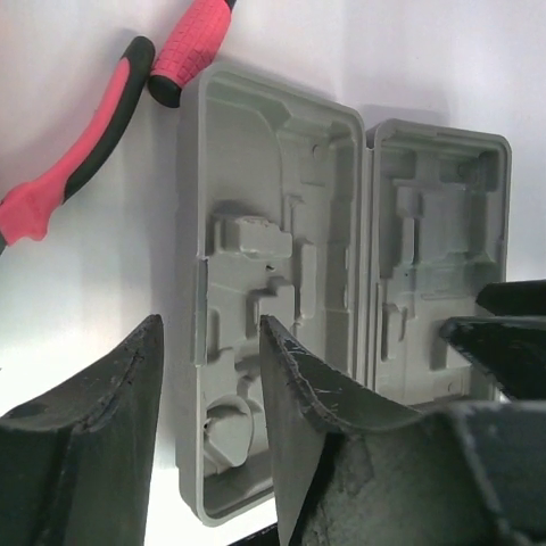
Looking at the case at x=329, y=226, you'd find the gripper off to the left in this shot.
The vertical direction in the picture that takes the red-handled screwdriver at x=192, y=46 to the case at x=329, y=226 is down.
Carrying the red-handled screwdriver at x=192, y=46 to the case at x=329, y=226 means a horizontal move to the right in the frame.
